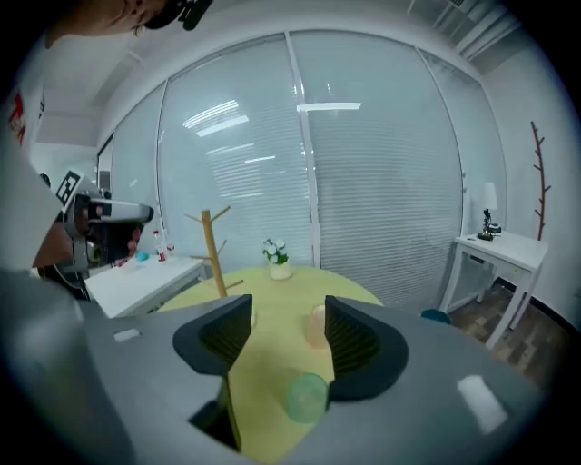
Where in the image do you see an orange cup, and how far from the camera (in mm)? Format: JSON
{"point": [316, 326], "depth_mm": 257}

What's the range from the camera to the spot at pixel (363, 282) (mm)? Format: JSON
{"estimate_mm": 735}

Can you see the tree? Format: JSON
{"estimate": true}

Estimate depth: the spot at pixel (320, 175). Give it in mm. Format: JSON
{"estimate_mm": 657}

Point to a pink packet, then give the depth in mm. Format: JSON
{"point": null, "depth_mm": null}

